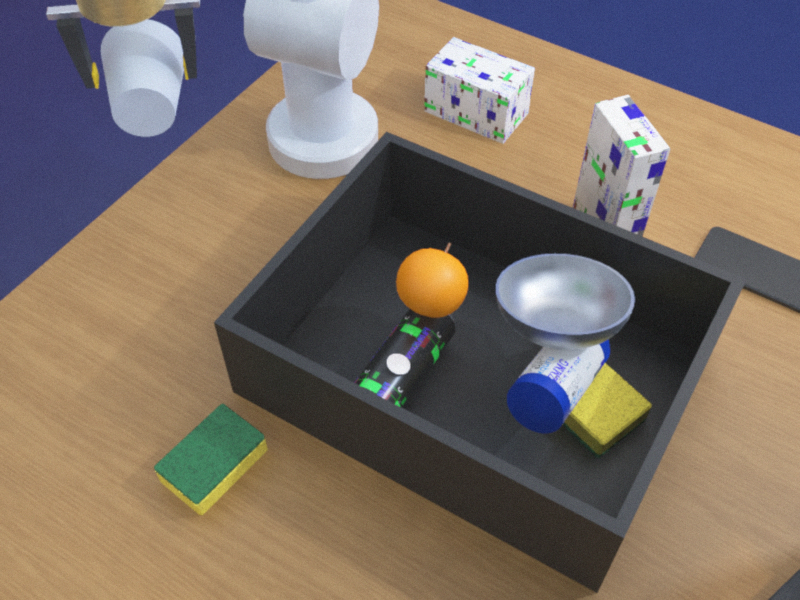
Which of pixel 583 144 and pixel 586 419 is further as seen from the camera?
pixel 583 144

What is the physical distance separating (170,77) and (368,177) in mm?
286

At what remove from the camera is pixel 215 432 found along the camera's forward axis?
2.815 feet

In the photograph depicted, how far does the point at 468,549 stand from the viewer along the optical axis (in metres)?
0.82

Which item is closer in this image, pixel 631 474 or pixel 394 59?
pixel 631 474

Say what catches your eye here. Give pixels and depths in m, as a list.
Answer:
- bottle (554, 386): 0.794 m

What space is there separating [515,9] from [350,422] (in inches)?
80.95

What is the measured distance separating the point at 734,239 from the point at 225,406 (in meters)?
0.60

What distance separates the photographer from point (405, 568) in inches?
31.78

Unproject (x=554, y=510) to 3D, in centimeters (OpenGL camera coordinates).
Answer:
(12.4, -16.9, -72.8)

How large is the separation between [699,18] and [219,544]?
7.457 ft

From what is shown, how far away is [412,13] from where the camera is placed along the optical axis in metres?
1.31

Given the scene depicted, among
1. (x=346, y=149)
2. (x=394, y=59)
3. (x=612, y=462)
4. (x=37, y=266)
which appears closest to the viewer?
(x=612, y=462)

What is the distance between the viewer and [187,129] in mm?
2293

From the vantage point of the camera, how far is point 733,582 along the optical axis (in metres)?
0.80

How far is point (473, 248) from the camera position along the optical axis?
102.5 cm

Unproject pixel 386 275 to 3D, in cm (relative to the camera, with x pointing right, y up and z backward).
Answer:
(-1.5, 2.7, -101.0)

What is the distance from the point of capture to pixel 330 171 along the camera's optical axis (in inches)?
43.05
